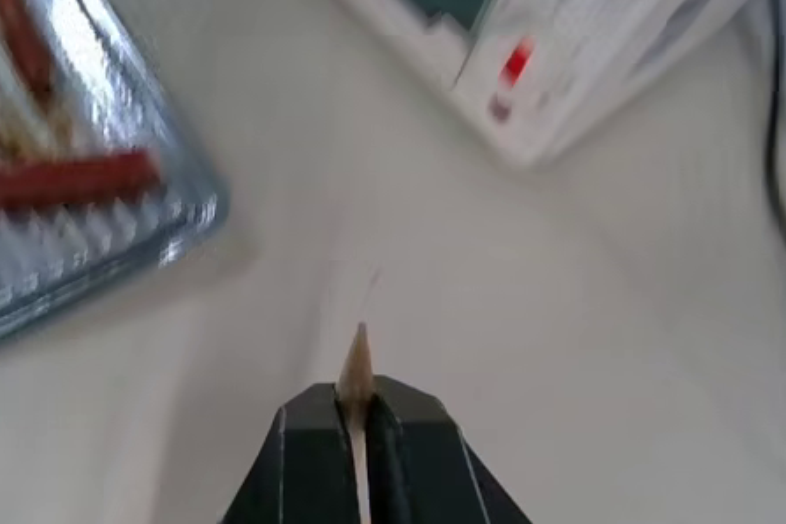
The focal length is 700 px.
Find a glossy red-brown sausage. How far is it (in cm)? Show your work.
Location: (50, 185)
Edge pixels: (52, 160), (58, 204)
Apparent size = sqrt((58 - 52)^2 + (204 - 160)^2) = 44 px
Real size ≈ 2.0 cm
Depth = focal length * real size / apparent size = 700 * 2.0 / 44 = 31.8 cm
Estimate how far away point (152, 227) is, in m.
0.339
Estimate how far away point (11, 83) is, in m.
0.341
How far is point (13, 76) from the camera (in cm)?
34.2
